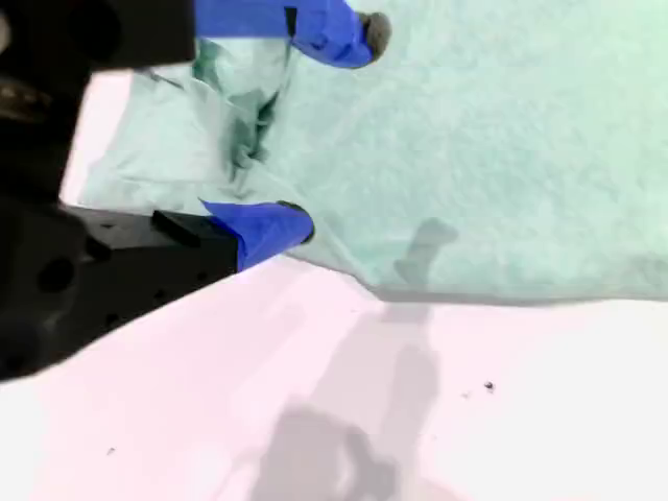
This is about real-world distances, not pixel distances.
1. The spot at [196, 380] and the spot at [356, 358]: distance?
Around 0.079 metres.
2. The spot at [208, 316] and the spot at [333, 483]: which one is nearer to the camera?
The spot at [333, 483].
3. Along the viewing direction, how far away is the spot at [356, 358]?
Around 0.153 metres.
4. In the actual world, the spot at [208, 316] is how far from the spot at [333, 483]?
Around 0.092 metres.
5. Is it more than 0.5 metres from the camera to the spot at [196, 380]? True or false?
False.
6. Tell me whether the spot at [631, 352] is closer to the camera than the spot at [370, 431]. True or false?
True.
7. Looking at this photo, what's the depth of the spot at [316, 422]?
Around 0.155 metres.
